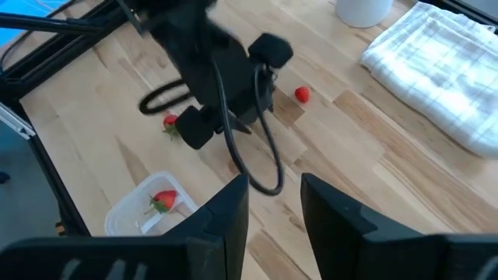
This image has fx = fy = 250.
**Question:** Exercise: find the lateral displacement from the fingertips to the red strawberry @ 301,92. (in millimetres) Reply in plain English.
**Answer:** I'd say 69 millimetres right.

**Question:** Tell me how much farther the gripper must advance to line up with the red strawberry @ 301,92. (in millimetres) Reply in plain English.
**Answer:** About 339 millimetres, forward only.

